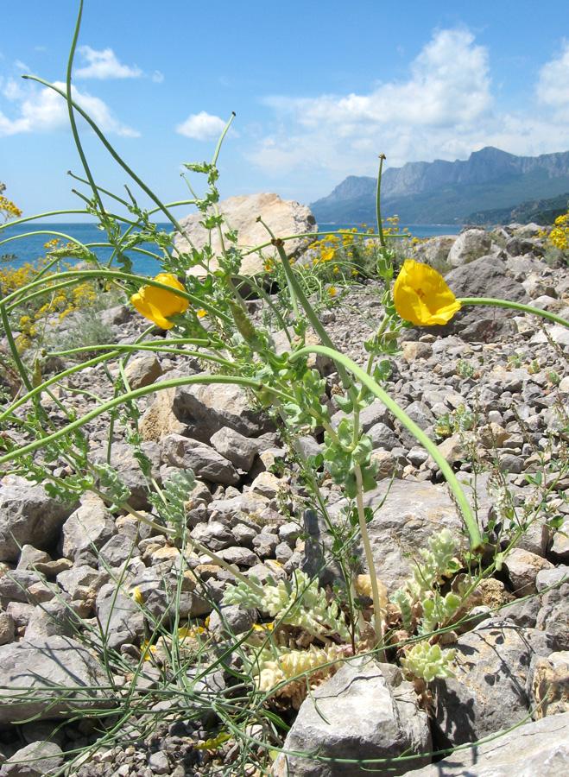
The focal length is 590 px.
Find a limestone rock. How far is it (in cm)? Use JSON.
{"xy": [251, 229], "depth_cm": 322.4}
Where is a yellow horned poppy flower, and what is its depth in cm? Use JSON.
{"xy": [423, 295], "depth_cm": 47.5}
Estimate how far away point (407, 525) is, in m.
0.773
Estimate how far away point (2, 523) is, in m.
0.931
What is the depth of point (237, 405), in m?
1.204
